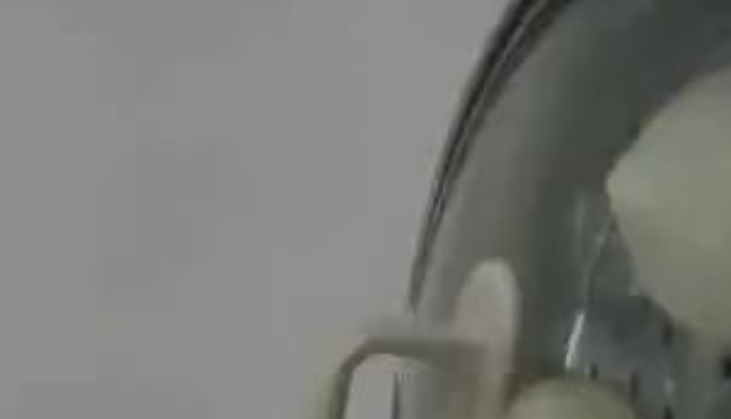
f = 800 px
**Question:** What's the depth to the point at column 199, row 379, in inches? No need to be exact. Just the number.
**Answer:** 21

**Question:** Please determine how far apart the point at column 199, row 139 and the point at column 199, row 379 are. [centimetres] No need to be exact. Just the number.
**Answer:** 16

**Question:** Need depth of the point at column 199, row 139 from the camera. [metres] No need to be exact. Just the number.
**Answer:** 0.54

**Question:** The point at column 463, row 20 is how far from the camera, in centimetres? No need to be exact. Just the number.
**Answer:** 58

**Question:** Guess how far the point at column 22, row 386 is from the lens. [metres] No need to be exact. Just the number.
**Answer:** 0.51

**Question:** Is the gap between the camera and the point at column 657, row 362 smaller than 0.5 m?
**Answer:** Yes.

